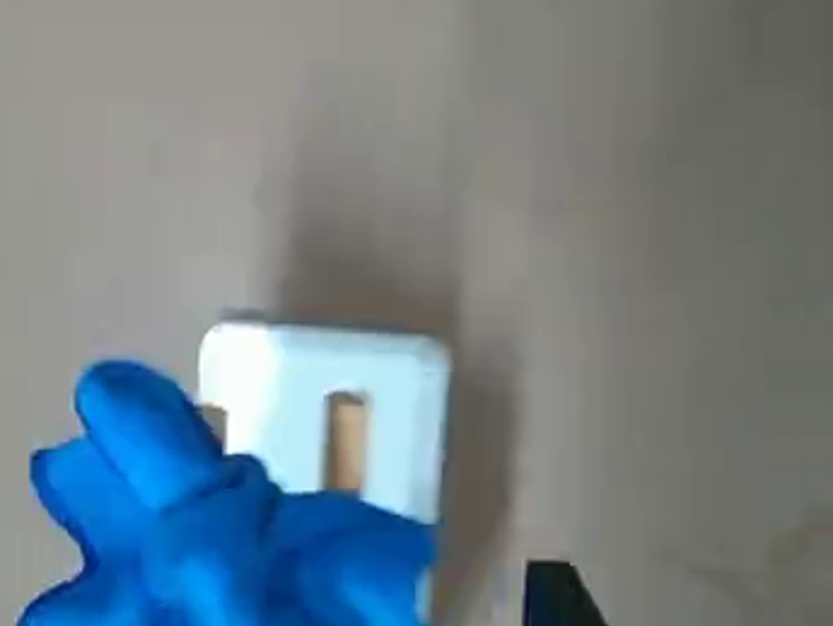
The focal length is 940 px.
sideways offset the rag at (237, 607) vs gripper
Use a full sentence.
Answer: I need to move sideways to line up with the rag at (237, 607), and the move is 1.1 centimeters to the left.
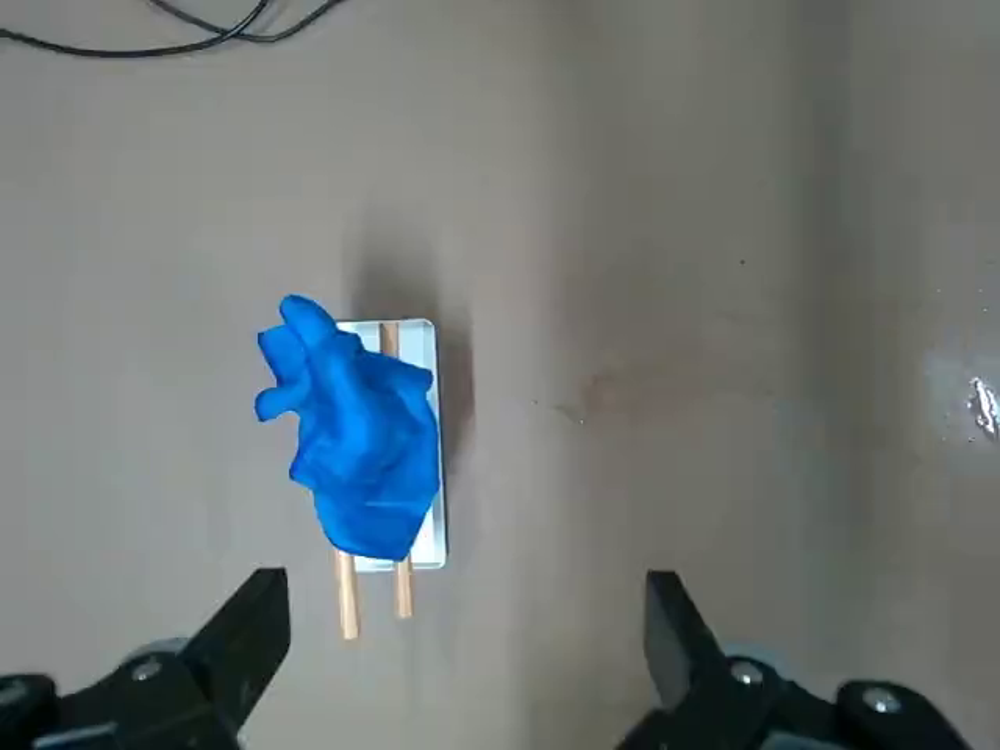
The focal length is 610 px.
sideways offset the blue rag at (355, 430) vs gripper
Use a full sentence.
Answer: I need to move sideways to line up with the blue rag at (355, 430), and the move is 9.2 centimeters to the left.
